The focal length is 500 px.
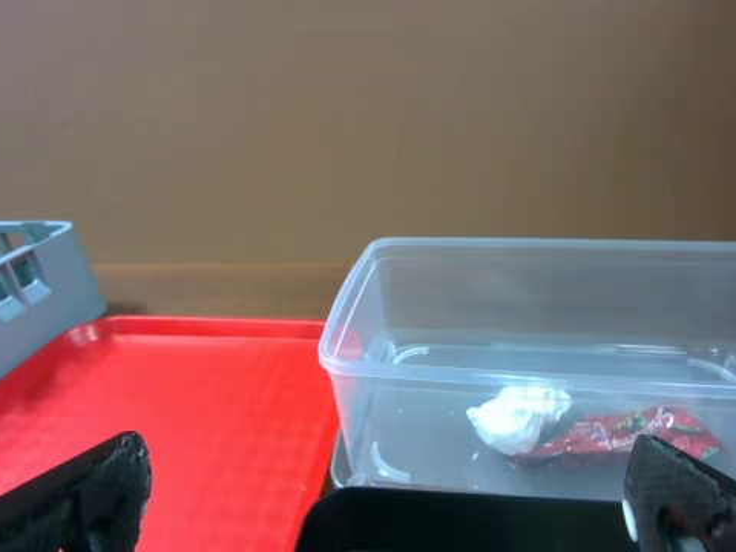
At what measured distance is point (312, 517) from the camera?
0.25 metres

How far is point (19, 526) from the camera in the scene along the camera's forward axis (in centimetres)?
6.5

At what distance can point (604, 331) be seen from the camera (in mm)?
420

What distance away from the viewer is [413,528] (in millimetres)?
271

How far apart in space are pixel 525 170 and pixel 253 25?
343 mm

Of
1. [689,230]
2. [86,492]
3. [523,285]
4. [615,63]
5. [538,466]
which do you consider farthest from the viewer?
[689,230]

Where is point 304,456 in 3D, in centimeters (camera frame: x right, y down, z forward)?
(-4.4, 12.5, 34.7)

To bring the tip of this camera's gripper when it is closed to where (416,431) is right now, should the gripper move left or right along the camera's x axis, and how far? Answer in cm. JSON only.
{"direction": "right", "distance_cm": 2.4}

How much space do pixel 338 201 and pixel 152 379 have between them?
29.3 cm

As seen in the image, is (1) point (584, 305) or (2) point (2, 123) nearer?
(1) point (584, 305)

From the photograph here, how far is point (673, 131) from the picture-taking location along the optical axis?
0.52 meters

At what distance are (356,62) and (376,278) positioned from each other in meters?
0.28

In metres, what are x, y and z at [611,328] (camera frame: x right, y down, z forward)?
(0.208, 0.045, 0.417)

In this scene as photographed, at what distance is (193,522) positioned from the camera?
11.96 inches

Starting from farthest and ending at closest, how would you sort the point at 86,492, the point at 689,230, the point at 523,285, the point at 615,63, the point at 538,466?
the point at 689,230 → the point at 615,63 → the point at 523,285 → the point at 538,466 → the point at 86,492

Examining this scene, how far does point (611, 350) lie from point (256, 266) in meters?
0.43

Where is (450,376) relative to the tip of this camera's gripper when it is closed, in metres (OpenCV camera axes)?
(0.039, 0.018, 0.163)

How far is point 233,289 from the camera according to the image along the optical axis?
59.6 cm

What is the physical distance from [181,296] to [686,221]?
0.59m

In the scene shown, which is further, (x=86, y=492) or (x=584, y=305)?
(x=584, y=305)

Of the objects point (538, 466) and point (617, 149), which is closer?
point (538, 466)

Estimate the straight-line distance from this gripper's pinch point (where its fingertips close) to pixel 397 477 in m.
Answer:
0.23

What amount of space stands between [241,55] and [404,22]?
0.18 meters

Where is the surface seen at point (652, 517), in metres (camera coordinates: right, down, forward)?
(0.050, 0.042, 0.084)

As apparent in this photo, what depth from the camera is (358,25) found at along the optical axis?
0.53 metres

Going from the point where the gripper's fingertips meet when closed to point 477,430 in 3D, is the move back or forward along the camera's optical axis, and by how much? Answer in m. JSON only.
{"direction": "forward", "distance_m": 0.179}

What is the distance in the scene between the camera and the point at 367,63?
0.54 meters
